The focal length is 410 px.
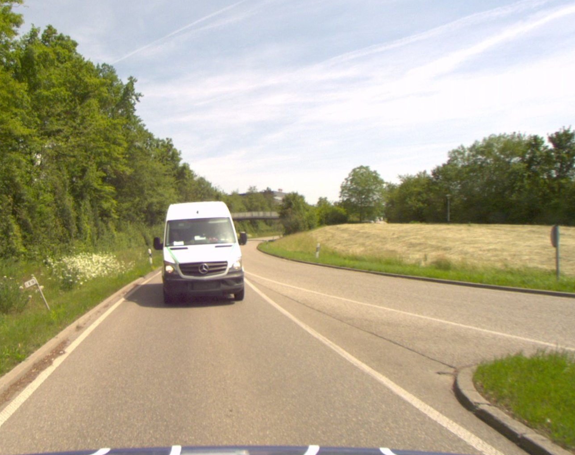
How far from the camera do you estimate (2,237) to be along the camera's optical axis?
485 inches

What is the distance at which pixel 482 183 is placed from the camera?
60262 millimetres

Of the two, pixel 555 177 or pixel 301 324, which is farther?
pixel 555 177

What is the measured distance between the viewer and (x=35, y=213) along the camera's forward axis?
1484cm

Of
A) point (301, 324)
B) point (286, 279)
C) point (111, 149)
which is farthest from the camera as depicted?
point (111, 149)

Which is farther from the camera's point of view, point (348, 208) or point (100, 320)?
point (348, 208)

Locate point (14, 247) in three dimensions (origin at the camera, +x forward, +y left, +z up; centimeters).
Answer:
(1257, 977, -68)

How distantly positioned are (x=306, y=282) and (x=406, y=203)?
7466 cm

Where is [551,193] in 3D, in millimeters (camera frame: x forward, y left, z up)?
(53150, -26688, 3476)

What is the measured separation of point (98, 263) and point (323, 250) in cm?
1643

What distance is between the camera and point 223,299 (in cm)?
1065

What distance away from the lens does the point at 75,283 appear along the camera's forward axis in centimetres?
1218

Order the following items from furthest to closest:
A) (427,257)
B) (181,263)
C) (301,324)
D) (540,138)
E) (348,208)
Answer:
(348,208)
(540,138)
(427,257)
(181,263)
(301,324)

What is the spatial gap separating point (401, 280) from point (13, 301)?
40.7ft

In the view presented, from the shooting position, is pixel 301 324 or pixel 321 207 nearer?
pixel 301 324

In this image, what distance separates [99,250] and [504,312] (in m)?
20.0

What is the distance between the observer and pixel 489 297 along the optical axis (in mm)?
12082

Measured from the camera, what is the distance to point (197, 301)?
10255 millimetres

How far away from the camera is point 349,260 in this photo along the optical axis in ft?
77.6

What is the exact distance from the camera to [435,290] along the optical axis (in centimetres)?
1325

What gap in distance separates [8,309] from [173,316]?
436cm

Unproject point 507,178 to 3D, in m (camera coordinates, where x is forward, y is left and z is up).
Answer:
(58.75, -25.02, 5.78)

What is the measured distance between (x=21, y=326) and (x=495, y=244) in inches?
904
